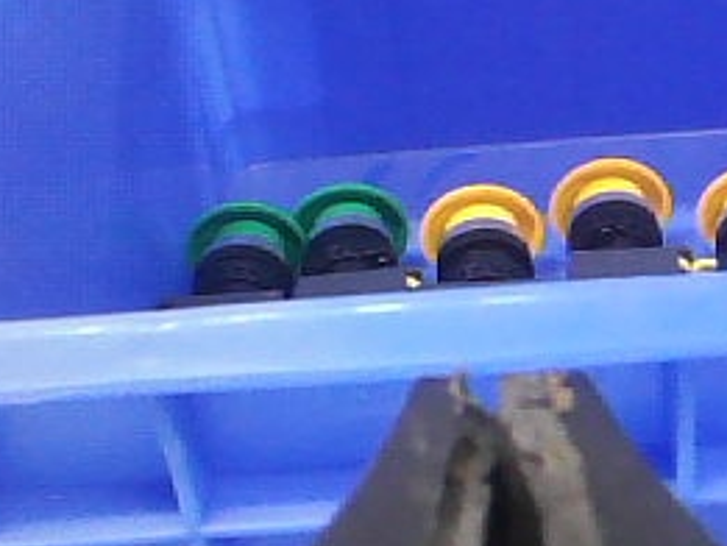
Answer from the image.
What is the distance between the camera and the surface at (594, 154)? Tell me briefly.

492 millimeters.

Could you estimate how far the surface at (76, 76) is from the camera? Tell me briefly.

The surface at (76, 76) sits about 354 millimeters away.

How far is the surface at (310, 307) from me, looking through this camera? Tell me briefly.

178 millimeters or so.

closer to camera: the surface at (639, 355) or the surface at (472, 240)? Tell me briefly.

Closer: the surface at (639, 355)

Depth ordering question: the surface at (692, 338) in front of the surface at (188, 288) relative to the camera? (Y/N)

Y

What's the 3D distance the surface at (310, 307) to the surface at (639, 355)? Tell me briefly.

Roughly 42 millimeters in a straight line.

